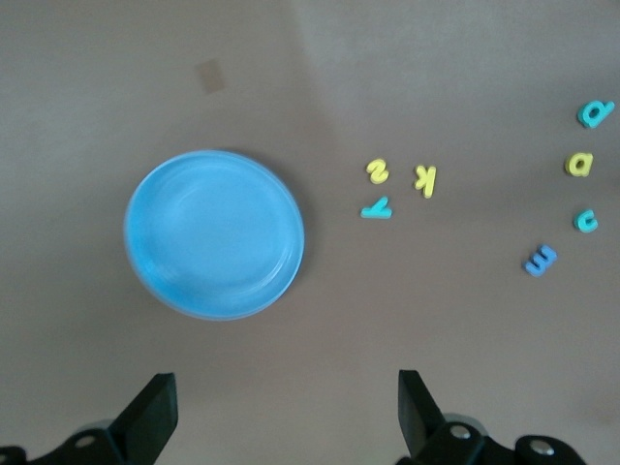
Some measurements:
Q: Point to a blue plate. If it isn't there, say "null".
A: (214, 233)
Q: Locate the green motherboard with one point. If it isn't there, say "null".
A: null
